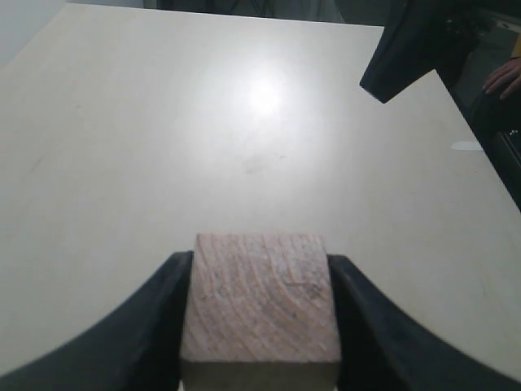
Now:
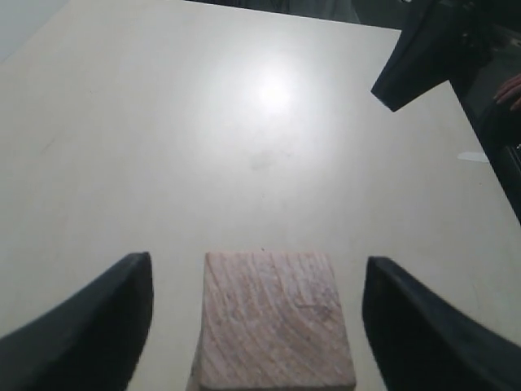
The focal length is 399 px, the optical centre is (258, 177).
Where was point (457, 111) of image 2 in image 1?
[448, 103]
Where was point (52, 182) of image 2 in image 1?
[46, 196]
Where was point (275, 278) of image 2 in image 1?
[265, 257]
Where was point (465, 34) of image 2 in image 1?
[446, 19]
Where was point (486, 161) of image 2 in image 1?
[480, 149]
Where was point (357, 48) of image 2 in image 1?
[345, 48]
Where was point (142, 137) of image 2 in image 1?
[134, 146]
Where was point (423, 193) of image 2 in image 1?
[419, 185]
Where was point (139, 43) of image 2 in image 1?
[128, 55]
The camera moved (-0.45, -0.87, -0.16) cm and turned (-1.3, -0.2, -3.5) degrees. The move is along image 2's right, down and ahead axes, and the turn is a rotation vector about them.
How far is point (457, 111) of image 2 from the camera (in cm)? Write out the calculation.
Same point in image 1: (448, 103)
Lens distortion: small
With the camera's turn undone = (448, 103) rotated by (1.3, 0.2, 3.5) degrees = (455, 105)
Parallax in y = 105 − 111 = -6 px, too small to triangulate
Depth by eye ≈ 62.6 cm
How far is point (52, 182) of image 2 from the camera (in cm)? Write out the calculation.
Same point in image 1: (46, 196)
Lens distortion: small
With the camera's turn undone = (46, 196) rotated by (1.3, 0.2, 3.5) degrees = (47, 174)
Parallax in y = 174 − 182 = -8 px, too small to triangulate
Depth by eye ≈ 43.4 cm
